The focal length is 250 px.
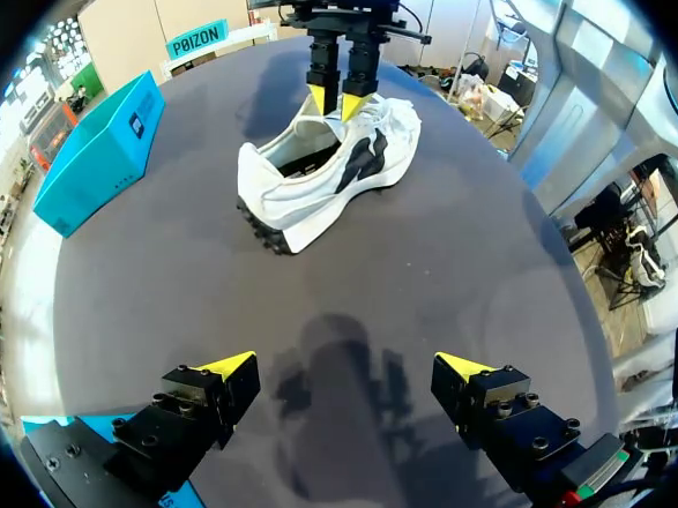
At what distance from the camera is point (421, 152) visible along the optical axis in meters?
0.345

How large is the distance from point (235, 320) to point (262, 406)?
9.6cm

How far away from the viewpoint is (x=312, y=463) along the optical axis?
174mm

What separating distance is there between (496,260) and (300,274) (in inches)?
9.56

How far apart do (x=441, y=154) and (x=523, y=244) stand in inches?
7.48

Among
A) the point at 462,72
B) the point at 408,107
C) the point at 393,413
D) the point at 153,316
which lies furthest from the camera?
the point at 462,72

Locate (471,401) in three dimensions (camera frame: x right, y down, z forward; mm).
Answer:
(46, 51, 65)

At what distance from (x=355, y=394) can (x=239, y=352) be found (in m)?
0.124

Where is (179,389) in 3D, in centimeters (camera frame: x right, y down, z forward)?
(-5.5, 4.5, 6.0)

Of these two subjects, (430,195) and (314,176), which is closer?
(314,176)

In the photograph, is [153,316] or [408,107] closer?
[153,316]

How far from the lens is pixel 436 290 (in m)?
0.252

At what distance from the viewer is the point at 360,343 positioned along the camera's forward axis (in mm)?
229

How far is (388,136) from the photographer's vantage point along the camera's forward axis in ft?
0.892

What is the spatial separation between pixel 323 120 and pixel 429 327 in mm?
234

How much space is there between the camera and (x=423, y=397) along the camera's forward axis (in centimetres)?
20.3

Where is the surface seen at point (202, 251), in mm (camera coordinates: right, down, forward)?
(-171, -5, 274)

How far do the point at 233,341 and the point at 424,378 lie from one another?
0.657 feet

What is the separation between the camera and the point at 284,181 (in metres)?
0.199

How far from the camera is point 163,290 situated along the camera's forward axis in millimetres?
251

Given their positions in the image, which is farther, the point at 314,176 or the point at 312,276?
the point at 312,276

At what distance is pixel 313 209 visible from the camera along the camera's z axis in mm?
246

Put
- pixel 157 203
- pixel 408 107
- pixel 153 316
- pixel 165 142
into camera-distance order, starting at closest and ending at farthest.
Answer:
pixel 153 316 → pixel 408 107 → pixel 157 203 → pixel 165 142
